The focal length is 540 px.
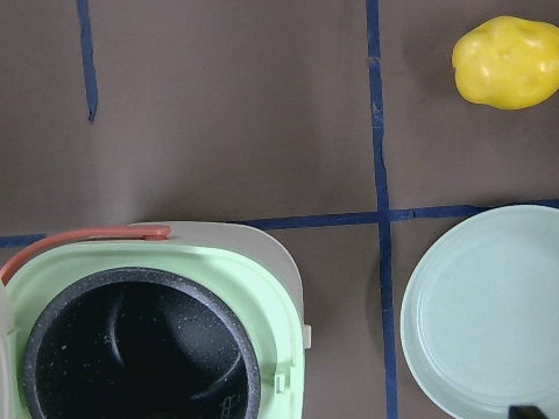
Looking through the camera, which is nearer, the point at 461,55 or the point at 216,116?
the point at 461,55

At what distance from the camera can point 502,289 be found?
453mm

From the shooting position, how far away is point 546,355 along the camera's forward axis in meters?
0.456

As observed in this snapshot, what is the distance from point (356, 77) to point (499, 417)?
320 millimetres

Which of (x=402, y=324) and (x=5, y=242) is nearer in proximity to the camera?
(x=402, y=324)

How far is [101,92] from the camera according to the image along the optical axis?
472 millimetres

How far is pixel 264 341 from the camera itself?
300mm

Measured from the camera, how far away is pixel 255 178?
1.538ft

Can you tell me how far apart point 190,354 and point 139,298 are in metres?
0.059

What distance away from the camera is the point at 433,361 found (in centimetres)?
46.0

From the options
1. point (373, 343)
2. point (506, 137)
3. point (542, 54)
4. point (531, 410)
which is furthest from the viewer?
point (373, 343)

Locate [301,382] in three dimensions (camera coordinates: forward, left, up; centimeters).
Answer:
(30.9, -1.2, -10.0)

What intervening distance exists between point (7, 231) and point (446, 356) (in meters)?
0.405

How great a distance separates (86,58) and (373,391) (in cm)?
38.5

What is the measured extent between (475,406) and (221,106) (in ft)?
1.124

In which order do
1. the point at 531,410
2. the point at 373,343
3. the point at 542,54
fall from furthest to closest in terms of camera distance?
the point at 373,343 → the point at 542,54 → the point at 531,410

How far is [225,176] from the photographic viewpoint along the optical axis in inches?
18.53

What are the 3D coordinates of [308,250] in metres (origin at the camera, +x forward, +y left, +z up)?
(0.472, -0.025, -0.036)

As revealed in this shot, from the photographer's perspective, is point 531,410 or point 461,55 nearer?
point 531,410

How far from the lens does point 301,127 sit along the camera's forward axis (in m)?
0.461

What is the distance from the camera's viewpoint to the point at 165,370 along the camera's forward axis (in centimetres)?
41.6

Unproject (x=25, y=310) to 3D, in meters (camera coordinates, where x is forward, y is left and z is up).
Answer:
(0.306, 0.142, -0.056)

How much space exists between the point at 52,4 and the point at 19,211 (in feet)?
0.595
